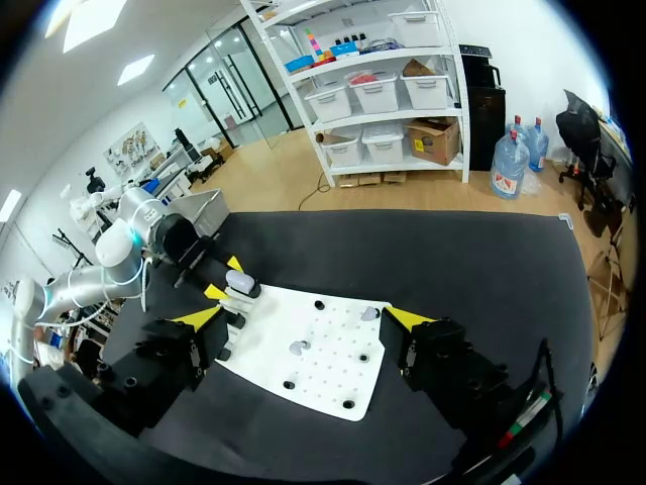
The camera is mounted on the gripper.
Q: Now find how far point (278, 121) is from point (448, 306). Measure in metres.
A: The distance is about 3.844 m.
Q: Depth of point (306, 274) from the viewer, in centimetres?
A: Roughly 35.0 cm.
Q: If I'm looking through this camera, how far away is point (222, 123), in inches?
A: About 143.1 in.
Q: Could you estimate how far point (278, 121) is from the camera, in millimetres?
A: About 3358 mm.
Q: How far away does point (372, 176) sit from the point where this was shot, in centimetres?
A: Around 164.8 cm.
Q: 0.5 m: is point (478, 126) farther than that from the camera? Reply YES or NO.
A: YES
